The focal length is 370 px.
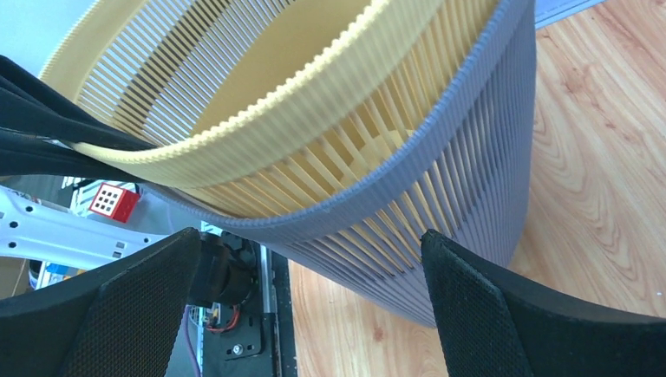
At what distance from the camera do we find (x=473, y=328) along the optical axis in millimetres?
98

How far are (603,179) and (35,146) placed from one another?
0.494 m

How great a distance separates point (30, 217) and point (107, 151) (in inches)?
12.12

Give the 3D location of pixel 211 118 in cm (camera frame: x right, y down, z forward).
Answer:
(-8.1, -4.6, 24.4)

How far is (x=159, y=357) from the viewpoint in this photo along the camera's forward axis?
112 mm

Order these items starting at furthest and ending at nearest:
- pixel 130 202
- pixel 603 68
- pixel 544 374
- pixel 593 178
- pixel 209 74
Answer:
pixel 130 202 → pixel 603 68 → pixel 593 178 → pixel 209 74 → pixel 544 374

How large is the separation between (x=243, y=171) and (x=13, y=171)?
8.3 cm

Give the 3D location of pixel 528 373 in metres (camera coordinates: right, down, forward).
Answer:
(0.038, 0.036, 0.072)

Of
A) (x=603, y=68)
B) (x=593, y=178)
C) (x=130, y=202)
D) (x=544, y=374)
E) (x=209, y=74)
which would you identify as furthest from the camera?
(x=130, y=202)

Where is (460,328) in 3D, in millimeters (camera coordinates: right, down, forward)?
(36, 40, 107)

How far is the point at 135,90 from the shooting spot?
0.692ft

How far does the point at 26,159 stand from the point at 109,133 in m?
0.029

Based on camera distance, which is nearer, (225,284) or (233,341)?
(225,284)

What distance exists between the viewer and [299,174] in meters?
0.118

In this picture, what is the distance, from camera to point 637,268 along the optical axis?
371 millimetres

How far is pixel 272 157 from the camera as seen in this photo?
108 millimetres

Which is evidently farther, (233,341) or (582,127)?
(233,341)

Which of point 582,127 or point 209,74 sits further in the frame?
point 582,127

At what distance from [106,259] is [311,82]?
387 mm

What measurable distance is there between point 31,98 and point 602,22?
60.4 cm

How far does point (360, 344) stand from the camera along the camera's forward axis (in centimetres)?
45.5

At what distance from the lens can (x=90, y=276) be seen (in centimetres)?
9.0

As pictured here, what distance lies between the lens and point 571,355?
0.196 ft
